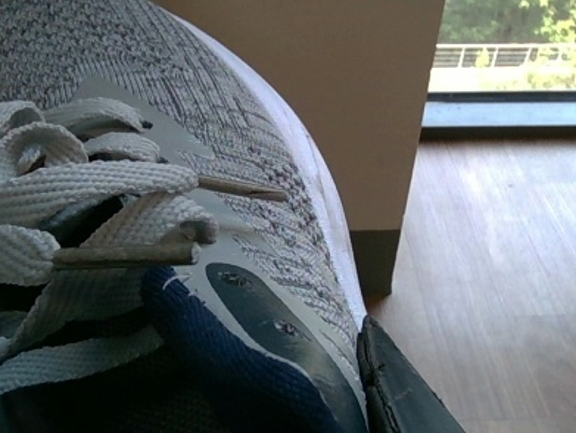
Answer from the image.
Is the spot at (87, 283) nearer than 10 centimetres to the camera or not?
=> yes
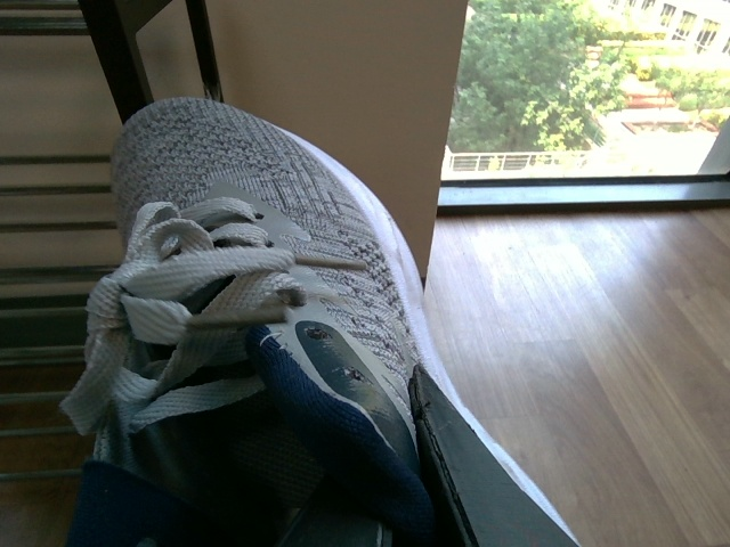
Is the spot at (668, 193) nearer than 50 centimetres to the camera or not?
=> no
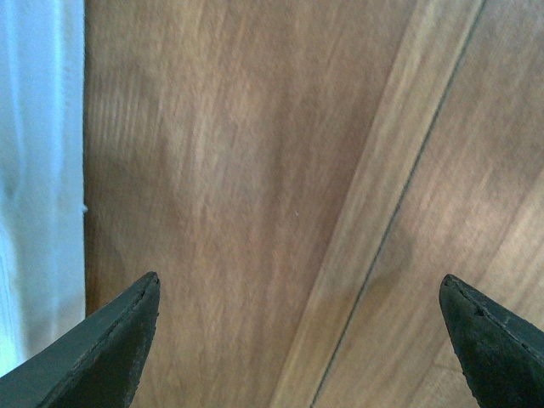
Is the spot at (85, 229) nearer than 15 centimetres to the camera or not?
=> yes
